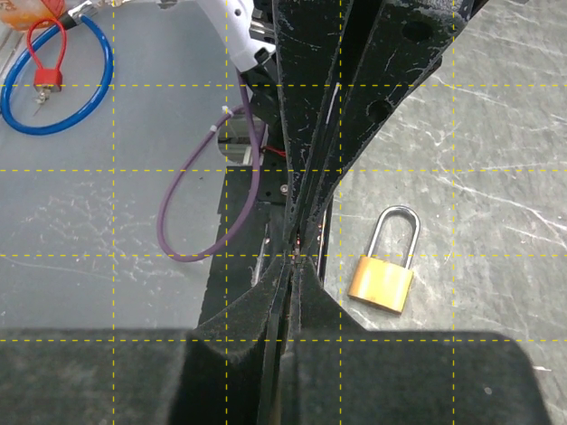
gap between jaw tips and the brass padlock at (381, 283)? 26.0 cm
